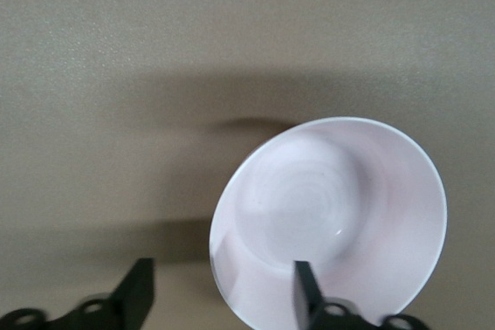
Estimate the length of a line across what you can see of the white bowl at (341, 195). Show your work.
True size ≈ 11.9 cm
Opposite edges: (209, 250), (444, 201)
Size in the image = sqrt((444 - 209)^2 + (250 - 201)^2) = 240 px
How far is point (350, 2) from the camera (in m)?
0.18
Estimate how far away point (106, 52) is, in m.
0.17
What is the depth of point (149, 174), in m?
0.18
